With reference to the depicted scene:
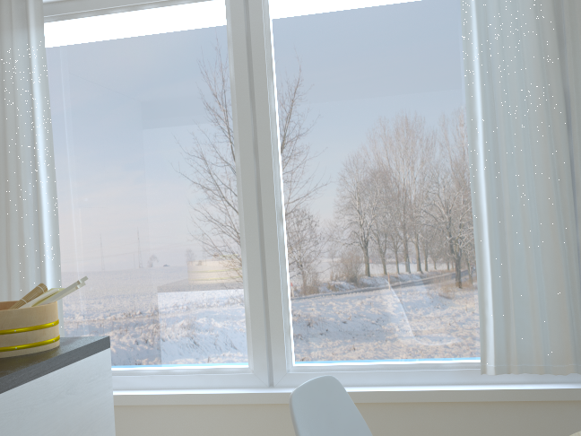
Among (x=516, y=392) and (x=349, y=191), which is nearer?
(x=516, y=392)

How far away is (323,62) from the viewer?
12.0 feet

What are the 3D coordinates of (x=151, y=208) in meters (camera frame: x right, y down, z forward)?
(-0.67, -0.05, 3.80)

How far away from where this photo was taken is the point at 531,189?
131 inches

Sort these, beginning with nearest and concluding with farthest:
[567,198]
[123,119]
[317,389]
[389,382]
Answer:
[317,389]
[567,198]
[389,382]
[123,119]

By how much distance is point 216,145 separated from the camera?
147 inches

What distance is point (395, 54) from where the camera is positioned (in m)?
3.61

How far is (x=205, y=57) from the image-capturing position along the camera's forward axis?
3.75 m

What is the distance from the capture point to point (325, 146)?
3.66 m

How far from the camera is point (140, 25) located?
3804mm

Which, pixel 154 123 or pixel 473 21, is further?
pixel 154 123

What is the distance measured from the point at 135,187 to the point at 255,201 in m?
0.60

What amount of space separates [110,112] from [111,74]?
0.61ft

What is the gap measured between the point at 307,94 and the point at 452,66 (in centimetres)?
65

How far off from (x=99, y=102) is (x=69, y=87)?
0.60 feet

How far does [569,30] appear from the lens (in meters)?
3.33

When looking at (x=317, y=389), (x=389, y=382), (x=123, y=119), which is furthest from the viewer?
(x=123, y=119)

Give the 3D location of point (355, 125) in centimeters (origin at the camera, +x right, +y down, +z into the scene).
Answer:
(29, -42, 364)

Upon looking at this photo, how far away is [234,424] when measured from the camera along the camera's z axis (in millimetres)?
3637

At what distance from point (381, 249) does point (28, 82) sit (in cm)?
188

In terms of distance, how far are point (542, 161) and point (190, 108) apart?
5.24 ft

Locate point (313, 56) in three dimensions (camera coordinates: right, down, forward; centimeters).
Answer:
(10, -75, 367)
